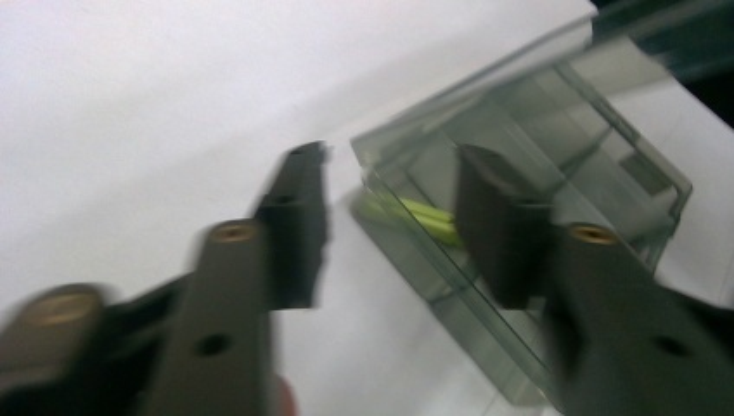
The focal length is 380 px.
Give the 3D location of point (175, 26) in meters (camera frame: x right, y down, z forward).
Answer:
(-0.110, -0.104, 0.214)

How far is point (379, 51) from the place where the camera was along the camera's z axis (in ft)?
0.876

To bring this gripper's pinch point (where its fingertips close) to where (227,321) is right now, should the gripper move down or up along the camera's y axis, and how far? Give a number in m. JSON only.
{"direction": "down", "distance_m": 0.022}

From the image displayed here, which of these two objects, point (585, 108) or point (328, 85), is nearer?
point (328, 85)

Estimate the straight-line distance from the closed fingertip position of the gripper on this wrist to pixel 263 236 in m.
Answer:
0.039

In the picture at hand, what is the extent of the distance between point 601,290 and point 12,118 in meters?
0.222

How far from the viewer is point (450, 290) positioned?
0.166 meters

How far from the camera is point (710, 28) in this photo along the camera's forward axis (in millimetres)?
173

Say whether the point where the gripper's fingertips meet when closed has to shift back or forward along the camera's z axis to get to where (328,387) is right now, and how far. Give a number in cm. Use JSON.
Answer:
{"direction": "forward", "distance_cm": 4.8}

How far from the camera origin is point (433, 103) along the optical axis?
25.1 cm

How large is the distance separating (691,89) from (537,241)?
1.622ft

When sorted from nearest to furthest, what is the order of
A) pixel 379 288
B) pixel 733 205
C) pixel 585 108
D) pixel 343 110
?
pixel 379 288 → pixel 343 110 → pixel 585 108 → pixel 733 205

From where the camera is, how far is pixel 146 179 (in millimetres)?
169

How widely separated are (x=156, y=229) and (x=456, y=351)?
14.9cm

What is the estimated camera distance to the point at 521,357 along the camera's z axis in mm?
149

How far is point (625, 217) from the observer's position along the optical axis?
0.234 meters

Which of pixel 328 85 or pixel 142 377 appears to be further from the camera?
pixel 328 85

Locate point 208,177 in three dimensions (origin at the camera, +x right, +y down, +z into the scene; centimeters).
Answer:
(-7.6, -1.5, 18.0)

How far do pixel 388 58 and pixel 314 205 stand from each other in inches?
8.13

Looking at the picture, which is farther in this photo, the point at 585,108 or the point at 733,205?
the point at 733,205

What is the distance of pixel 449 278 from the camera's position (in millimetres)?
157

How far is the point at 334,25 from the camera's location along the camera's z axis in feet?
0.863

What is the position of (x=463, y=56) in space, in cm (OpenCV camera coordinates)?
(7.7, -12.1, 30.0)

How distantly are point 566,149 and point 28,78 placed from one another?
29.3cm

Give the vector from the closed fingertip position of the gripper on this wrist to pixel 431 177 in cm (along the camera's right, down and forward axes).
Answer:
(3.2, -1.3, 10.6)

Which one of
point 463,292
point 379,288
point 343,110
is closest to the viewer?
point 463,292

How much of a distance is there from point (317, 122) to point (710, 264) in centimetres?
31.8
